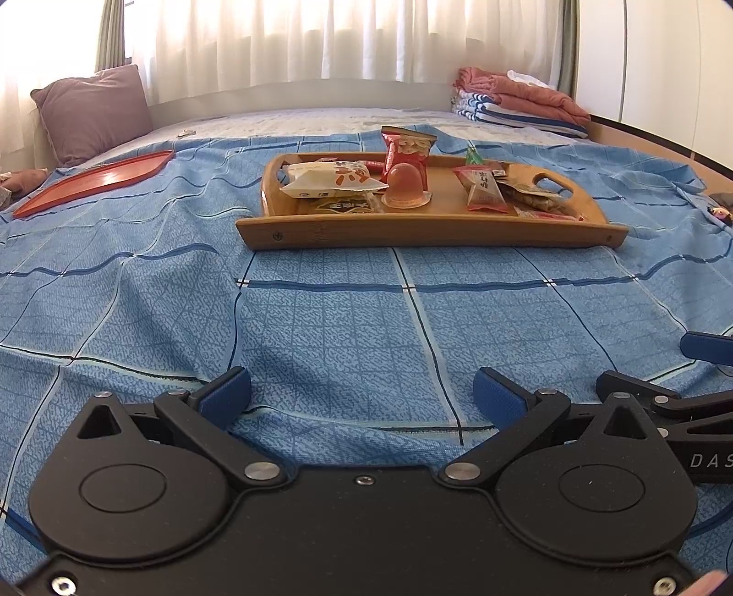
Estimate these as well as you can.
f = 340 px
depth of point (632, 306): 21 cm
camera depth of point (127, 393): 12 cm
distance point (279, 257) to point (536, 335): 18 cm
